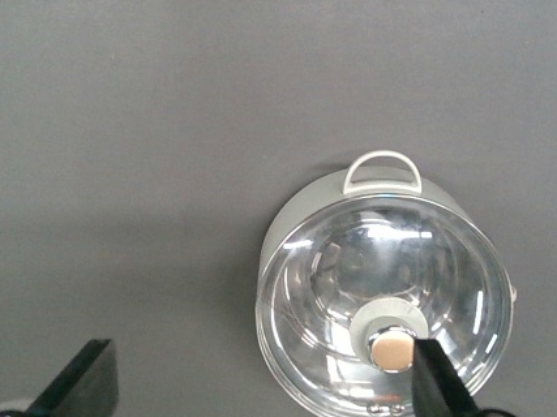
Which has the lower depth value, the grey pot located at (385, 306) or pixel (76, 318)? Answer: grey pot located at (385, 306)
